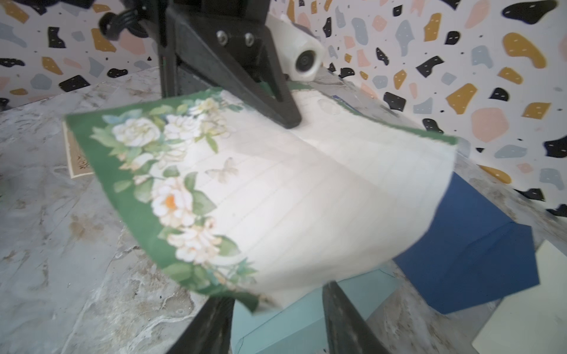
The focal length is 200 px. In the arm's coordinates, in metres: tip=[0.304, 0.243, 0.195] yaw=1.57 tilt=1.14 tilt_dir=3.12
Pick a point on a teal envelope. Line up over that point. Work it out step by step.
Teal envelope: at (288, 331)
Where the gripper would land: (272, 323)
Error right in the image ≈ 0.018 m
Error up in the image ≈ -0.007 m
Image right, in the arm's axes = (cos(yaw), sin(yaw)) = (cos(1.57), sin(1.57)) = (0.001, 1.000)
Image up, in the arm's axes = (-sin(yaw), cos(yaw)) = (-1.000, 0.001)
Move = error right · image right + error up · image up = 0.018 · (0.001, 1.000) + (-0.007) · (-1.000, 0.001) = (0.007, 0.018) m
Target = tip + move = (0.304, 0.243) + (0.007, 0.018) = (0.311, 0.261) m
Distance to move = √(0.007² + 0.018²) = 0.019 m
Lined up to begin with (within 0.02 m)? 0.019 < 0.02, so yes
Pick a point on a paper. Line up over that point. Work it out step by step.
Paper: at (260, 210)
Where the gripper would land: (272, 323)
Error right in the image ≈ -0.010 m
Error up in the image ≈ 0.019 m
Image right, in the arm's axes = (cos(yaw), sin(yaw)) = (cos(1.57), sin(1.57)) = (0.001, 1.000)
Image up, in the arm's axes = (-sin(yaw), cos(yaw)) = (-1.000, 0.001)
Move = error right · image right + error up · image up = -0.010 · (0.001, 1.000) + 0.019 · (-1.000, 0.001) = (-0.019, -0.010) m
Target = tip + move = (0.304, 0.243) + (-0.019, -0.010) = (0.285, 0.233) m
Distance to move = √((-0.019)² + (-0.010)²) = 0.021 m
Lined up to begin with (within 0.02 m)? 0.021 ≥ 0.02, so no
